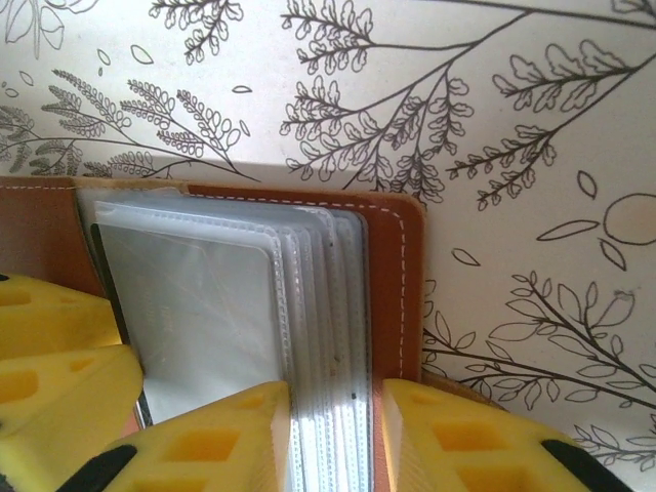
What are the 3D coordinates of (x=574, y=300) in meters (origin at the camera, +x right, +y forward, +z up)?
(0.044, 0.072, -0.010)

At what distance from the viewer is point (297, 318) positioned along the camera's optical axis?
0.083 m

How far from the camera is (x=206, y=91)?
0.295ft

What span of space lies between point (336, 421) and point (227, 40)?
0.291 feet

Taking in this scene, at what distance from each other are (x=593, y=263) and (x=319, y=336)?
5.3cm

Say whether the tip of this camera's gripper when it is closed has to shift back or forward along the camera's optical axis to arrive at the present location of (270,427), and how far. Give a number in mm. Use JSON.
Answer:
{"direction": "back", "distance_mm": 24}

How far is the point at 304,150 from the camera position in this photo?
3.33 inches

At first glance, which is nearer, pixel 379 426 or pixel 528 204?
pixel 528 204

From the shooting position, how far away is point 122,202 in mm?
96

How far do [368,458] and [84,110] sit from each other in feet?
0.393

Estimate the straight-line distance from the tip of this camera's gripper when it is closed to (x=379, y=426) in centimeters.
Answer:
1.4

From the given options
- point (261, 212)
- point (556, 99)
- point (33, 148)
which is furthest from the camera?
point (33, 148)

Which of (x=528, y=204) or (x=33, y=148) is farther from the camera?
(x=33, y=148)

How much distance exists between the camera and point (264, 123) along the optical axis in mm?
86

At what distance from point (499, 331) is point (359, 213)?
3.7cm

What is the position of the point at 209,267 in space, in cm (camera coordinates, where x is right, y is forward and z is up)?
(-2.7, 8.7, -0.5)

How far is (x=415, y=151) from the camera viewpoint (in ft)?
0.246

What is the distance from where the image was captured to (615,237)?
0.216ft

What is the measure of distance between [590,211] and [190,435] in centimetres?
7.8

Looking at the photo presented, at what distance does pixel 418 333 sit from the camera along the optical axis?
0.085m

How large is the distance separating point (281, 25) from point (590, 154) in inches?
2.37

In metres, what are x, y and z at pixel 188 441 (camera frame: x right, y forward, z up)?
(-0.025, 0.069, -0.034)

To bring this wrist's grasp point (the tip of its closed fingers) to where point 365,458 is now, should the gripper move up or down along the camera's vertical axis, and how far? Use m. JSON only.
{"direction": "down", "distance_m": 0.018}

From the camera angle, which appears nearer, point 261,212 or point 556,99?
point 556,99

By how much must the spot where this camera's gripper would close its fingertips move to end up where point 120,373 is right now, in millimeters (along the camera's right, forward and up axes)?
(-57, 12, 2)

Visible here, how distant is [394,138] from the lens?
0.249ft

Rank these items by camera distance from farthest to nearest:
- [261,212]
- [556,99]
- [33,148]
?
[33,148], [261,212], [556,99]
